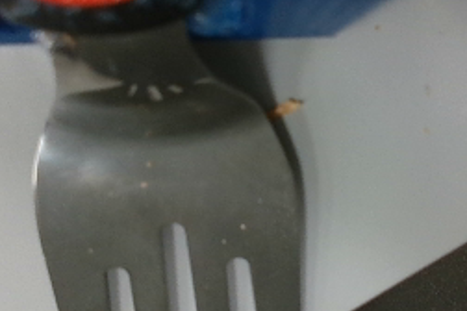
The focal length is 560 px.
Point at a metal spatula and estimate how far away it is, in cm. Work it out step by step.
Position in the image: (138, 160)
Edge pixels: (37, 198), (297, 198)
Size in pixels = 297 − 37 = 260 px
Actual size ≈ 4.0 cm
Distance = focal length × actual size / size in pixels = 560 × 4.0 / 260 = 8.6 cm
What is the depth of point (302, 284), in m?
0.103
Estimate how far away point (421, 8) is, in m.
0.085
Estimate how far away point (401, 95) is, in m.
0.090
